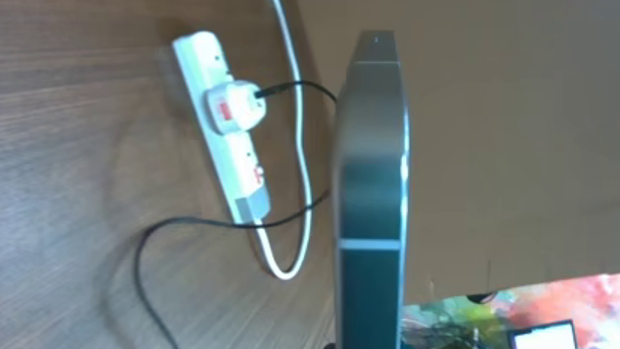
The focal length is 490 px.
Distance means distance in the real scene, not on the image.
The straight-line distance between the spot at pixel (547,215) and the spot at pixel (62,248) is 77.7 cm.
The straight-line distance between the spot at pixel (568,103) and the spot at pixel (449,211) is 28.2 cm.
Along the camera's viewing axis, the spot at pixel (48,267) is 33.8 cm out.
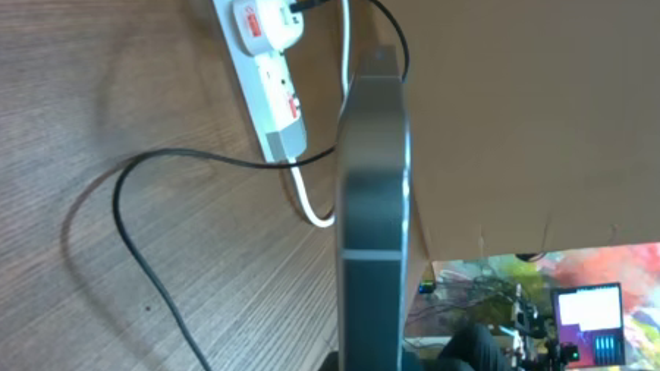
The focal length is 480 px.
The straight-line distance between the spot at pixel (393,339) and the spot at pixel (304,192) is 44.1 cm.
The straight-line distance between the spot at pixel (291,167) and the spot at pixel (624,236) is 61.8 cm.
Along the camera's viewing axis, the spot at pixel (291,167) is 49.6 cm out.
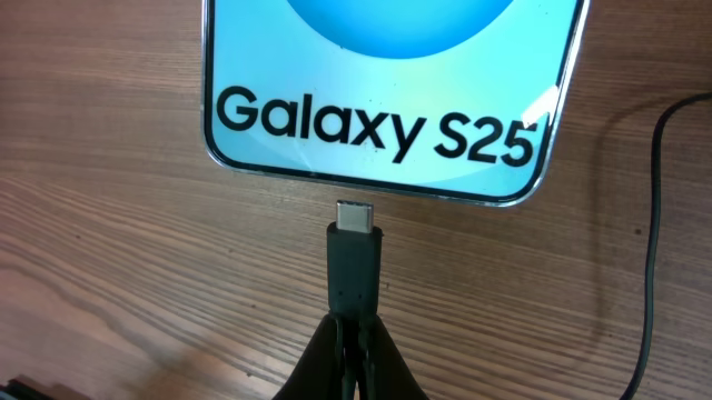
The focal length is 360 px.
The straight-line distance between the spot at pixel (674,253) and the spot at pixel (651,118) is 8.7 cm.
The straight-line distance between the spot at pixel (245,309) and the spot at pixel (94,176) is 23.0 cm.
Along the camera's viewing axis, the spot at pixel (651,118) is 23.0 cm out.
